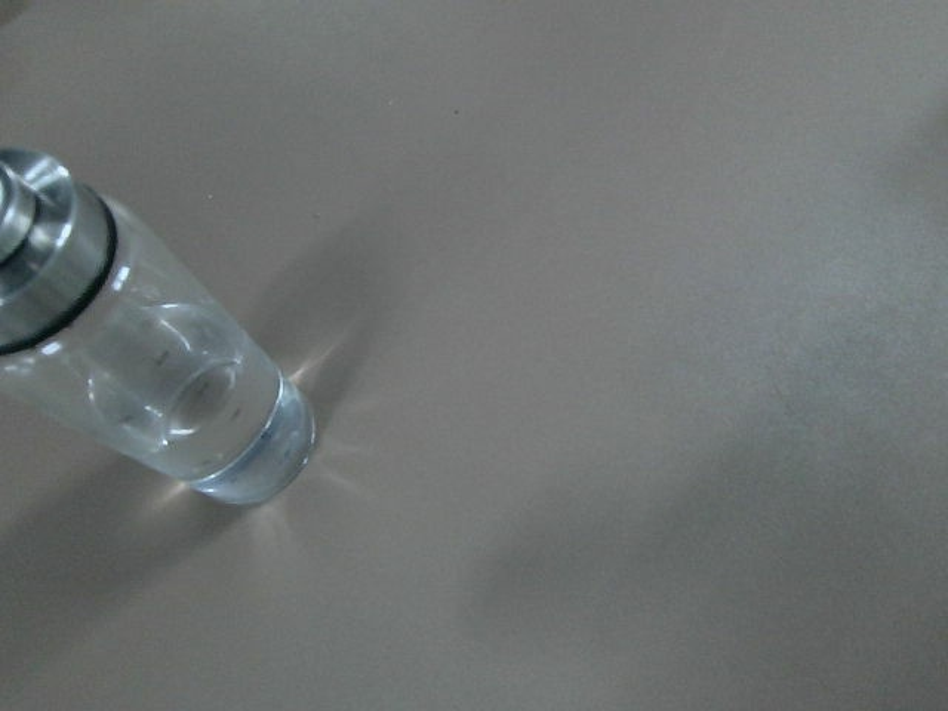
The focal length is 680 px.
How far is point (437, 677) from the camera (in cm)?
26.4
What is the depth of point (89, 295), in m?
0.17
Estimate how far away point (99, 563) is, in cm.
29.6
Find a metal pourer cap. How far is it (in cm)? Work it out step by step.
Position in the image: (57, 236)
Edge pixels: (57, 162), (57, 331)
Span in pixels = 331 - 162 = 169 px
Actual span ≈ 4.2 cm
Distance from the camera = focal length × actual span / span in pixels = 680 × 4.2 / 169 = 16.9 cm
